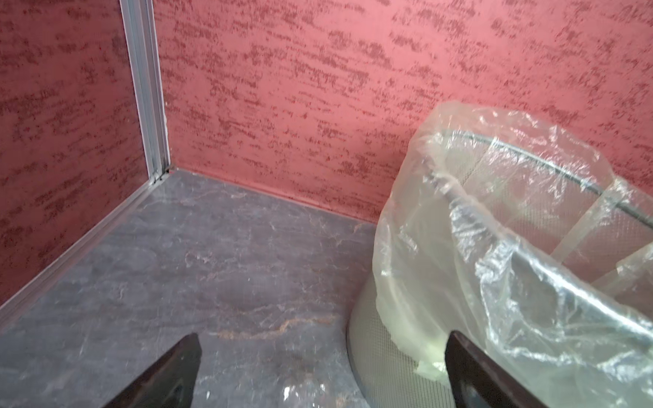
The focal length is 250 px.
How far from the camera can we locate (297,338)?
353 millimetres

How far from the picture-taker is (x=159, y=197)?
1.564 ft

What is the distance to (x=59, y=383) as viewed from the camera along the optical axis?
0.826ft

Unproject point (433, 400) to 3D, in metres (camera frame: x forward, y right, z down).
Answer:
(0.253, 0.109, 0.187)

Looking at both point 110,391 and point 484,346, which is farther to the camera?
point 110,391

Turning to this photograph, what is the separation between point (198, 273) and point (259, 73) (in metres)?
0.34

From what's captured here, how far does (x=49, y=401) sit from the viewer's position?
241mm

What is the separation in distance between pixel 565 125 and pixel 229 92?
631mm

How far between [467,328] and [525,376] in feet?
0.11

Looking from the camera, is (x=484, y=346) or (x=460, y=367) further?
(x=484, y=346)

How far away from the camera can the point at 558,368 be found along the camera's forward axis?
13.1 cm

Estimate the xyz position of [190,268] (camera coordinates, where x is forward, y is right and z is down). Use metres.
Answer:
(0.386, -0.214, 0.095)

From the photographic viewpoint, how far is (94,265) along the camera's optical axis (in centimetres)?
34.9

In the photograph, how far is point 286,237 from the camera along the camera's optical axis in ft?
1.61

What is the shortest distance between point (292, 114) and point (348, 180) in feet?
0.59

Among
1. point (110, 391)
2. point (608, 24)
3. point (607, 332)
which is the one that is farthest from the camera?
point (608, 24)

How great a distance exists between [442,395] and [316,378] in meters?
0.15

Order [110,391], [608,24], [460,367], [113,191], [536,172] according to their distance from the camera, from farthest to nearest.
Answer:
[113,191] → [608,24] → [536,172] → [110,391] → [460,367]

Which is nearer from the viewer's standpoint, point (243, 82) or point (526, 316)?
point (526, 316)

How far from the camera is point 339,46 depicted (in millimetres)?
423

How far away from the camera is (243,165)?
1.872 ft

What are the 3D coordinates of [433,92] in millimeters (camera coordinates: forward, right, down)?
(449, 190, -187)

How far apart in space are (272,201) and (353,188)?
0.615ft
